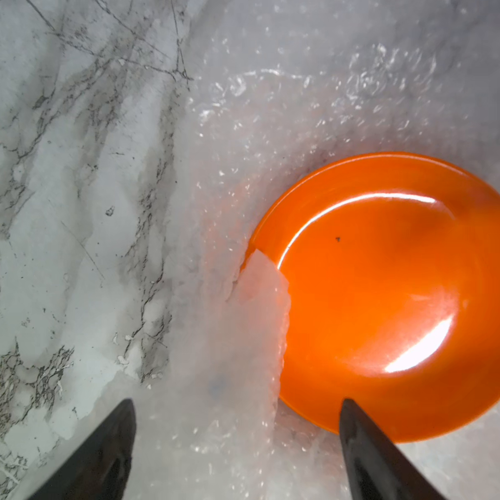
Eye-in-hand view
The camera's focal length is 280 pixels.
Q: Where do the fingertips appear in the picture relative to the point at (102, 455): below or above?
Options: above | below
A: above
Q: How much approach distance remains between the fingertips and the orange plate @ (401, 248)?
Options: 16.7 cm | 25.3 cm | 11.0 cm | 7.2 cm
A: 7.2 cm
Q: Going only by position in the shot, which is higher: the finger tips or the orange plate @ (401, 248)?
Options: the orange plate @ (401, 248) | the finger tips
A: the orange plate @ (401, 248)
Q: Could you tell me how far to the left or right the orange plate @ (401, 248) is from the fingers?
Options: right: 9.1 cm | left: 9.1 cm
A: right: 9.1 cm
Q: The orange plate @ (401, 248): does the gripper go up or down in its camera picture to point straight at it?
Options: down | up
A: up
